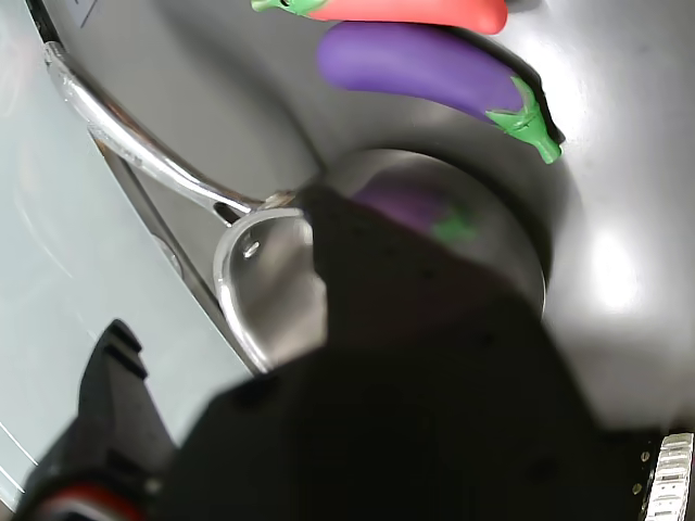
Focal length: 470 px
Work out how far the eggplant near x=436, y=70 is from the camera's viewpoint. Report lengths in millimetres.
roughly 210 mm
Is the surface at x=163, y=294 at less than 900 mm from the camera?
yes
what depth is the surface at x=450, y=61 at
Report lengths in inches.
roughly 8.1 in
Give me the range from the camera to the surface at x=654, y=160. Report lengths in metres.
roughly 0.196 m
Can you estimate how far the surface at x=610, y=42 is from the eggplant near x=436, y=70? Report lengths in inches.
roughly 3.7 in
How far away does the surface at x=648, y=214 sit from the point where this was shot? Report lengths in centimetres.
roughly 21.6 cm
